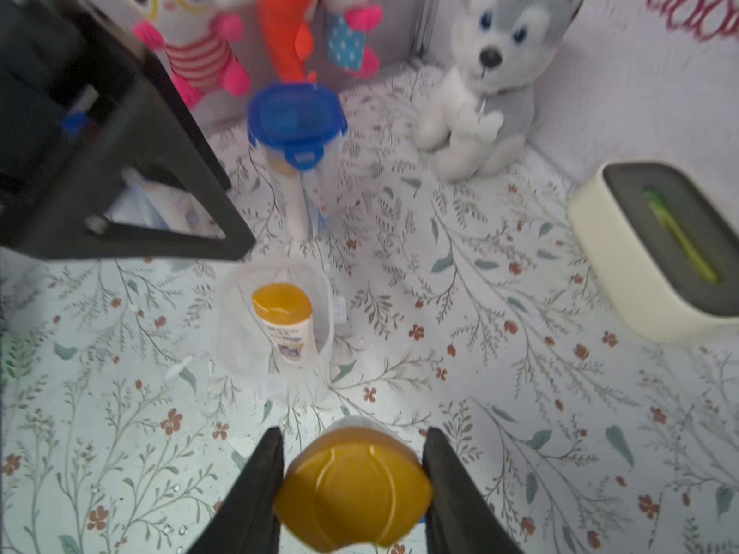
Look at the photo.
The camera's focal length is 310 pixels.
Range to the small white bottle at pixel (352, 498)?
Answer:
7.8cm.
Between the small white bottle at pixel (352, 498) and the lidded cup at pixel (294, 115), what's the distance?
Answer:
27.2cm.
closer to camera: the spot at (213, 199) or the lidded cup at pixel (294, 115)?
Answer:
The spot at (213, 199).
